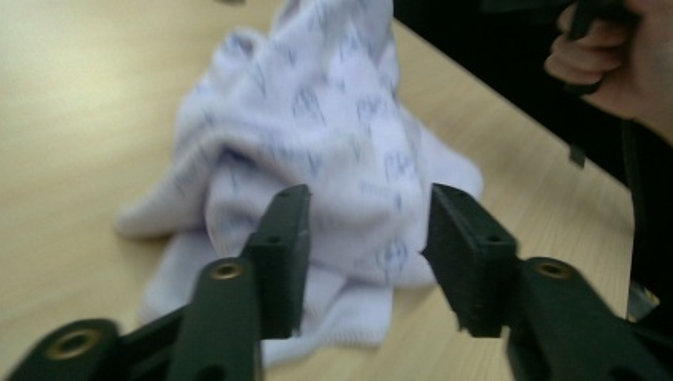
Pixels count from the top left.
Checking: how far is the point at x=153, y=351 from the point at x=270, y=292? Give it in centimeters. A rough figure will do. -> Close to 2cm.
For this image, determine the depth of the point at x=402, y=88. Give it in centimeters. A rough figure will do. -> Roughly 40cm from the viewpoint.
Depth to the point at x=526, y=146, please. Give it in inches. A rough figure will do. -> Depth: 16in.
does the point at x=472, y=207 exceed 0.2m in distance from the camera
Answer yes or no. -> no
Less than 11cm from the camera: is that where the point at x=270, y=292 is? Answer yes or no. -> yes
